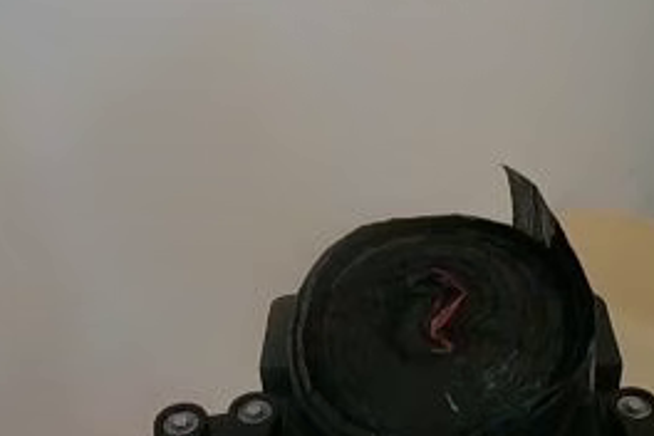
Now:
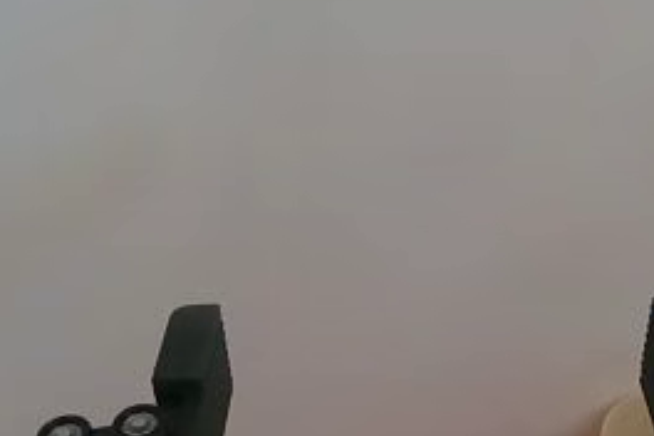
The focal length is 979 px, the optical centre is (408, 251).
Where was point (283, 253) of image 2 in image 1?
out of view
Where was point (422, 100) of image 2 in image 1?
out of view
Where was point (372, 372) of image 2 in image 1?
out of view
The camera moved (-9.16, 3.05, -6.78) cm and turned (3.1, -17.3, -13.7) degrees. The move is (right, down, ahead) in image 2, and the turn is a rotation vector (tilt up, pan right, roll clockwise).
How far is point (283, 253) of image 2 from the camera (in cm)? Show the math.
Match in image 1: out of view, so can't triangulate
Estimated depth ~ 32.5 cm
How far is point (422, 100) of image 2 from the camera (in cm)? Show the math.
Match in image 1: out of view, so can't triangulate
Estimated depth ~ 33.1 cm
